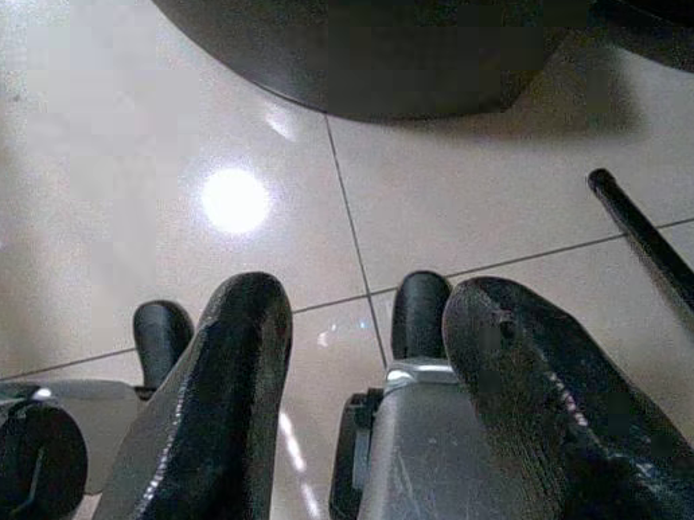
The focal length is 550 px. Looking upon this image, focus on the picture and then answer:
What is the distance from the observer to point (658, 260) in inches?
19.19

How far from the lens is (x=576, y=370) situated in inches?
2.67

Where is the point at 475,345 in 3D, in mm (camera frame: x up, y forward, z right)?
(-14, 92, 21)

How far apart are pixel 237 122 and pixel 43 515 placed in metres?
0.457

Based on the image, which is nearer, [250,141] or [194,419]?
[194,419]

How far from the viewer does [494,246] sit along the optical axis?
23.81 inches

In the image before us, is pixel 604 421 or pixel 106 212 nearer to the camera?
pixel 604 421

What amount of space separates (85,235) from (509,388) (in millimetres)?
660

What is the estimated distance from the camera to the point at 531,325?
75 mm

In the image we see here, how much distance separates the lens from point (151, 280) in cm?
63.3

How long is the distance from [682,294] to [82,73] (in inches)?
27.04

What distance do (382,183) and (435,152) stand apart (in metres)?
0.068

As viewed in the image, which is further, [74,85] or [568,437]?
[74,85]

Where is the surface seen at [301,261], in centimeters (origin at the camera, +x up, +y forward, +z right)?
(-0.2, 62.6, -5.2)

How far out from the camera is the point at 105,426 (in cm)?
38.4

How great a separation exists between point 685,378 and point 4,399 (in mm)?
622

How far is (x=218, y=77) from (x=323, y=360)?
35.7 centimetres

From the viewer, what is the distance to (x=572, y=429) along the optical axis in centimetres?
6.3

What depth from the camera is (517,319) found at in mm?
78

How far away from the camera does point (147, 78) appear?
0.651m

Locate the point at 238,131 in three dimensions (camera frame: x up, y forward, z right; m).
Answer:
(0.153, 0.640, -0.128)
